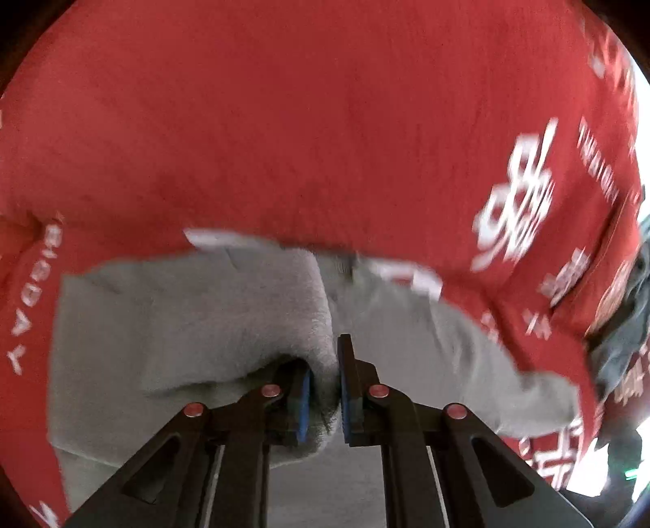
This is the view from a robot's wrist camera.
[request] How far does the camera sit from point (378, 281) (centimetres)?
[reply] Close to 23.7 cm.
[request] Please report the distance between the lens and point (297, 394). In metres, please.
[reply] It's about 0.075 m away.
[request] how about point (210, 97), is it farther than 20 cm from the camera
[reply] no
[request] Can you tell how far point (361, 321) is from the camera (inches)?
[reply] Its depth is about 8.1 in.
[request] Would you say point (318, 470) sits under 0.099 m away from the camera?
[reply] no
